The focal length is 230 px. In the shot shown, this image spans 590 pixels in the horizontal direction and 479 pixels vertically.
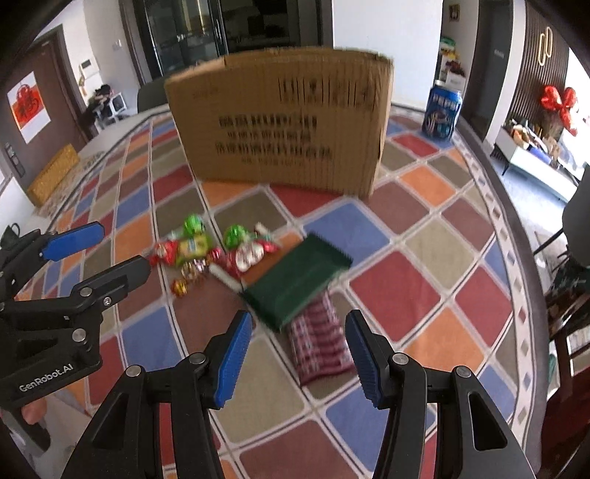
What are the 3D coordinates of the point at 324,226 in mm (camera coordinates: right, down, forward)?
(26, -28, 227)

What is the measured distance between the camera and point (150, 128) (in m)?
0.477

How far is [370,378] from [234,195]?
0.246m

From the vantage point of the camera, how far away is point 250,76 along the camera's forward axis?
14.6cm

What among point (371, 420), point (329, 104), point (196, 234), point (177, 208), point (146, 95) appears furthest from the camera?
point (146, 95)

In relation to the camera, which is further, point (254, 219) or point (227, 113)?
point (254, 219)

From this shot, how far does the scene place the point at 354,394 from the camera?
0.141 metres

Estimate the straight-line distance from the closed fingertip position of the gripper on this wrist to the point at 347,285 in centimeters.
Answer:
7.4

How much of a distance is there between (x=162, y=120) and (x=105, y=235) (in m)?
0.448

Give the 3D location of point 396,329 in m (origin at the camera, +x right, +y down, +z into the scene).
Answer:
(0.080, 0.061, 0.166)

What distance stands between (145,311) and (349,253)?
21.0 cm

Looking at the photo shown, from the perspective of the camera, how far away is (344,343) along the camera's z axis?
157mm

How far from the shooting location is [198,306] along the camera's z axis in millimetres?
188

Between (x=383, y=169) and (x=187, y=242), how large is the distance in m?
0.256

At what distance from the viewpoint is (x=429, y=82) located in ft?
2.843

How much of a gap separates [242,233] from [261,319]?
7.9 centimetres

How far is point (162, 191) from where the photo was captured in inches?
11.27

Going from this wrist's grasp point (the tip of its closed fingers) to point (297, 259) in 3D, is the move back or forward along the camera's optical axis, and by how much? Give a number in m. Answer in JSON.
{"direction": "forward", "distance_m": 0.058}

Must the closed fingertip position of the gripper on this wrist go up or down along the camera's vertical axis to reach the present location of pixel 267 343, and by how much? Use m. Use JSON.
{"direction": "down", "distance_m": 0.034}

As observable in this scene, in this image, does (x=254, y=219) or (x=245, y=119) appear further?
(x=254, y=219)

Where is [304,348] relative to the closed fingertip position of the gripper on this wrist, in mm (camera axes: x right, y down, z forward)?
(3, 33, 28)

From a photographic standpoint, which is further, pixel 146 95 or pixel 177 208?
pixel 146 95

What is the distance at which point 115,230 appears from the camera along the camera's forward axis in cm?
25.3

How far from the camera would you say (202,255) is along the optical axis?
0.679 ft

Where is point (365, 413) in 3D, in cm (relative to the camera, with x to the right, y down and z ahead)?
(4.9, 11.7, 13.1)

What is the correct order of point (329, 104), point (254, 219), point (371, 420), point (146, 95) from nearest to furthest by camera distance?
point (371, 420) < point (329, 104) < point (254, 219) < point (146, 95)

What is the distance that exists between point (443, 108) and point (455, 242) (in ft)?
0.831
